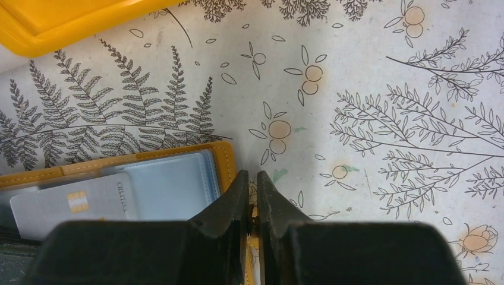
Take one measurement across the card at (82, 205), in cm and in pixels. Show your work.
Real span ≈ 6.5 cm
Endpoints: (15, 220), (132, 194)
Span in the image = √((132 - 15)² + (220 - 194)²) = 120 px
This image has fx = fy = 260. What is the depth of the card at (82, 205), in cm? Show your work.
Depth = focal length · real span / span in the image = 260 · 6.5 / 120 = 14.1 cm
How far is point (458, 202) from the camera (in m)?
0.15
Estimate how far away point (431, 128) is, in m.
0.14
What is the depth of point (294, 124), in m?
0.15
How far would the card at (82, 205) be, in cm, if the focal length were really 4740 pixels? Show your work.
Depth = focal length · real span / span in the image = 4740 · 6.5 / 120 = 256.8 cm
